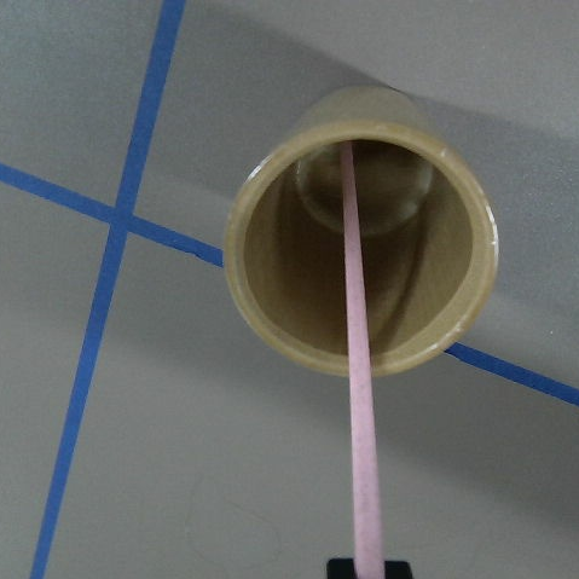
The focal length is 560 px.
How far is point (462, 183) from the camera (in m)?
0.156
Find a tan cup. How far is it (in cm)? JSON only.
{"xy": [401, 212], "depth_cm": 27.9}
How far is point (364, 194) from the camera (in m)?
0.278
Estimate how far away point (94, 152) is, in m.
0.291
